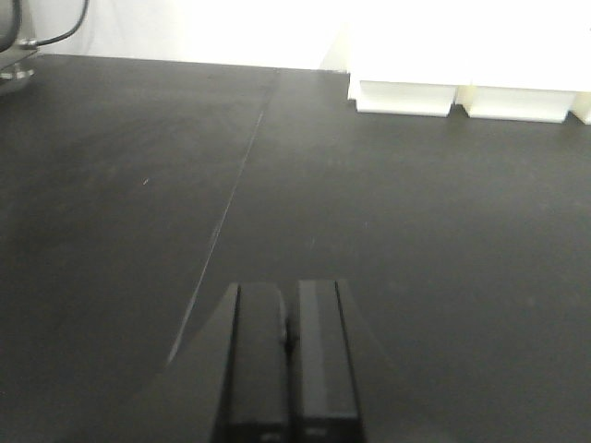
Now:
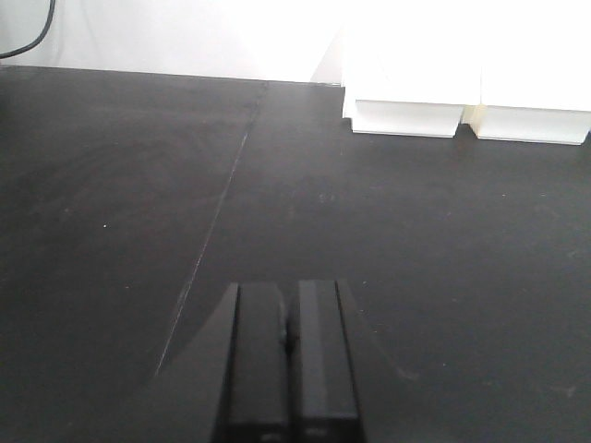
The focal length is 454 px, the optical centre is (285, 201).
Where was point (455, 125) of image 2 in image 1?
[449, 105]
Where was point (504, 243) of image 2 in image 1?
[486, 198]
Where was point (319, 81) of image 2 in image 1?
[327, 68]
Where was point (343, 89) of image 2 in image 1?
[348, 75]
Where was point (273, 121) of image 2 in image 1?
[285, 102]
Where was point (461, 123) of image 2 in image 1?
[454, 103]
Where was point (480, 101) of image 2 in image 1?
[471, 82]
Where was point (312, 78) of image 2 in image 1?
[320, 66]
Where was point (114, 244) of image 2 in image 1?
[152, 194]
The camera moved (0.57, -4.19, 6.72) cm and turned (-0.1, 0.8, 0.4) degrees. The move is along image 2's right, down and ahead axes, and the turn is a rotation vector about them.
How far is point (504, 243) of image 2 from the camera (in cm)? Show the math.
In image 1: (486, 198)
Lens distortion: small
Corrected for the turn = (486, 198) rotated by (0.1, -0.8, -0.4) degrees = (478, 196)
Disparity in y = 196 - 243 = -47 px
Pixels from centre = 196 - 201 = -5 px
Depth = (focal length × move down - pixels from centre × move ahead) / disparity = (454 × (-4.19) - (-5) × 6.72) / (-47) = (-1902.26 - (-33.6)) / (-47) = -1868.66 / (-47) = 39.8 cm
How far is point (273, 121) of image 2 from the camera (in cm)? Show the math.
In image 1: (285, 102)
Lens distortion: small
Corrected for the turn = (285, 102) rotated by (0.1, -0.8, -0.4) degrees = (278, 101)
Disparity in y = 101 - 121 = -20 px
Pixels from centre = 101 - 201 = -100 px
Depth = (focal length × move down - pixels from centre × move ahead) / disparity = (454 × (-4.19) - (-100) × 6.72) / (-20) = (-1902.26 - (-672)) / (-20) = -1230.26 / (-20) = 61.5 cm
